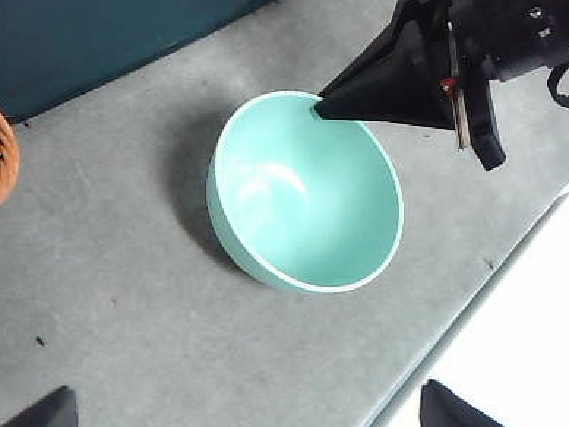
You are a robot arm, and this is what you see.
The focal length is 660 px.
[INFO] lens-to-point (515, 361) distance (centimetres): 46.8
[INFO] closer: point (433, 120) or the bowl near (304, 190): point (433, 120)
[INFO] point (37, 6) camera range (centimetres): 39.5
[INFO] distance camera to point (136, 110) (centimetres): 40.5
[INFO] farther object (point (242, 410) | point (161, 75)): point (161, 75)
